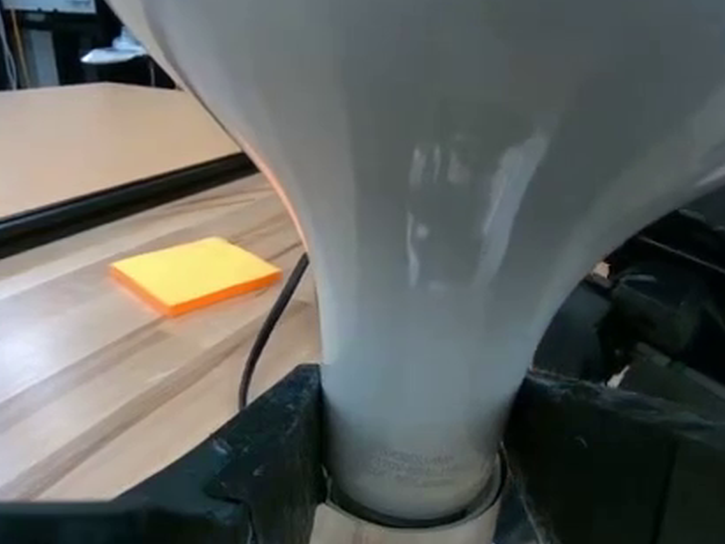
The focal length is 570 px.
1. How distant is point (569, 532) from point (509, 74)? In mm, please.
63 mm
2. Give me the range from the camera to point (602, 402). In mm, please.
81 mm
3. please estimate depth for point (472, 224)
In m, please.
0.064 m
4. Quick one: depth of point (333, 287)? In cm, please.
7.6 cm
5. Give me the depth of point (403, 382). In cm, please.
7.9 cm
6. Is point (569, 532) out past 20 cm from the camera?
no
